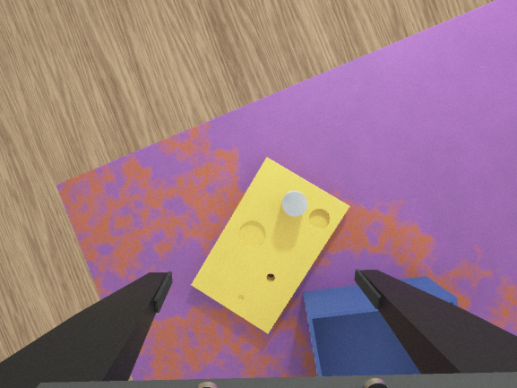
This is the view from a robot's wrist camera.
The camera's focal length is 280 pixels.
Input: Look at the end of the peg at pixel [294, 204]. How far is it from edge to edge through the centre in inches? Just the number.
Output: 1
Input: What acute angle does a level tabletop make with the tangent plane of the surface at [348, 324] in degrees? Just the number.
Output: 0
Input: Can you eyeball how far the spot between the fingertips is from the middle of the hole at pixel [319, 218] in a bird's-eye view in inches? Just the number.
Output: 2
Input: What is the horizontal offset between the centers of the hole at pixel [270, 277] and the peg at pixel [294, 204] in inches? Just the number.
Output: 4
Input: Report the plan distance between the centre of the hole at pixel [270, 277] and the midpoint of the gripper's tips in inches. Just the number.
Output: 3
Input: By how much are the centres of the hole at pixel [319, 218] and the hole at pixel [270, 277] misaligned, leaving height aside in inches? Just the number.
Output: 4
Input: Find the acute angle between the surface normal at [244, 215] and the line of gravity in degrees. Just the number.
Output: 1
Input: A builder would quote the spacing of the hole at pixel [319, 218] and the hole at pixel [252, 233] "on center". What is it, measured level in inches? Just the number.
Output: 3
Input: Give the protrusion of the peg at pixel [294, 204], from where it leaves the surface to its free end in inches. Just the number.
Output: 1
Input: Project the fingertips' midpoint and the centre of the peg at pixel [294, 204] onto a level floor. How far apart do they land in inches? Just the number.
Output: 1
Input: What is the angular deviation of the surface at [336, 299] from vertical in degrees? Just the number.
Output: 0
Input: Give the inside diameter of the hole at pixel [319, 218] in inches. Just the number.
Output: 1
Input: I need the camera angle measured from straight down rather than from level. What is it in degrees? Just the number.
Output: 6
